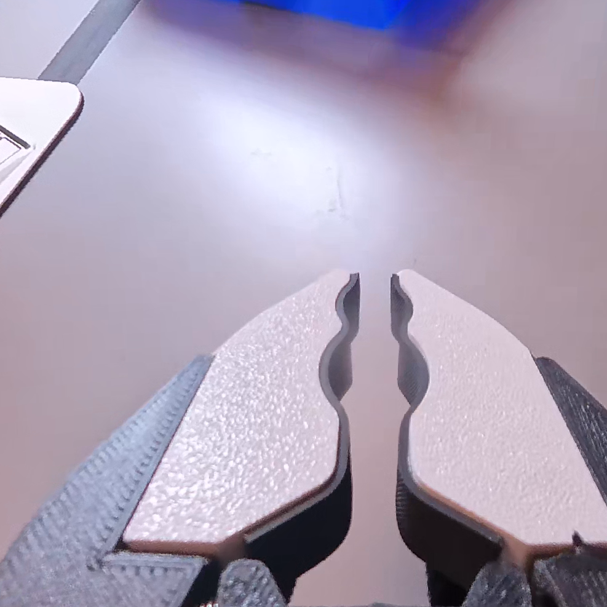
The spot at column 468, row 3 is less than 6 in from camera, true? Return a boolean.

False

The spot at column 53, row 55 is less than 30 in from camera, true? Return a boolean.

True

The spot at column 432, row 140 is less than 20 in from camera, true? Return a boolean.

True

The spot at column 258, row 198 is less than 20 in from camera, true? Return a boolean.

True

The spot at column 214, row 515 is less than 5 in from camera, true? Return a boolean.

True

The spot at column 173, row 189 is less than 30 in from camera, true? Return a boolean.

True

